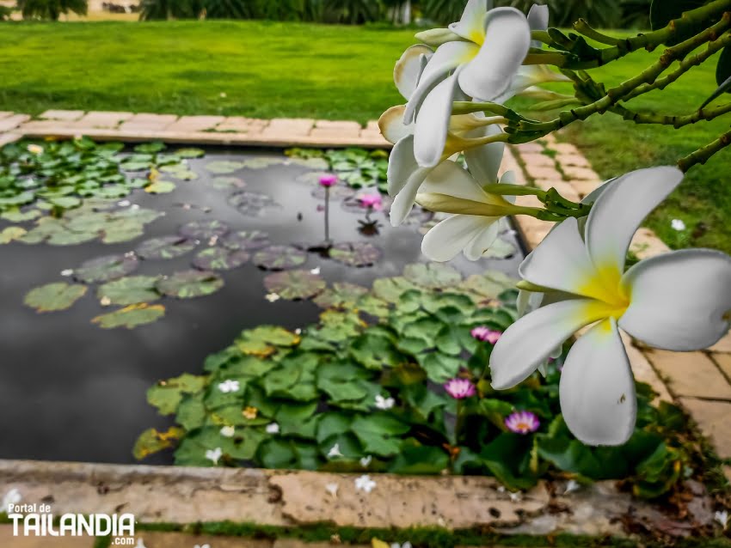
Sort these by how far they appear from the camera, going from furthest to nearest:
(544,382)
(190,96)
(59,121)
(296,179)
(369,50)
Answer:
(369,50), (190,96), (59,121), (296,179), (544,382)

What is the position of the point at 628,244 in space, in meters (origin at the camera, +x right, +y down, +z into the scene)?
(0.11, -0.01, 0.27)

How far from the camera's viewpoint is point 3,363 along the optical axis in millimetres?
1787

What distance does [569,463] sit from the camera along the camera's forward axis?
124cm

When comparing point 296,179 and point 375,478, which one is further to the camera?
point 296,179

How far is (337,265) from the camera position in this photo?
234 cm

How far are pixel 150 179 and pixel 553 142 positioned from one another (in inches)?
88.0

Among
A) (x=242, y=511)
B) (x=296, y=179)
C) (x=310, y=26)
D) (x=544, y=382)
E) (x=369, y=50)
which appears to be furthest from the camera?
(x=310, y=26)

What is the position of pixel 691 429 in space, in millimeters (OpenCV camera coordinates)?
(738, 353, 1393)

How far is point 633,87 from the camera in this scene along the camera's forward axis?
1.11 ft

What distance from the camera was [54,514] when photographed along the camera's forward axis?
3.79ft

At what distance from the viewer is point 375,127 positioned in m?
3.73

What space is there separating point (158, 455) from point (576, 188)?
217 centimetres

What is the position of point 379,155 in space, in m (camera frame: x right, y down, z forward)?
(0.08, -0.64, 3.35)

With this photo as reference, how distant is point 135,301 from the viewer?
2061 millimetres

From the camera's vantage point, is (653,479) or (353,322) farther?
(353,322)

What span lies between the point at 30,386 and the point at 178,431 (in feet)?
1.65

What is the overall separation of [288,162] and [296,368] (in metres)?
1.80

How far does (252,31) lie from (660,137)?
5.43 meters

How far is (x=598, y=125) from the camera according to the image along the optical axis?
3.61 m

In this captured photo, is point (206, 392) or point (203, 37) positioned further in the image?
point (203, 37)

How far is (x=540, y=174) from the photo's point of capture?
302 centimetres

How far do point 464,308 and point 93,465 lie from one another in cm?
121
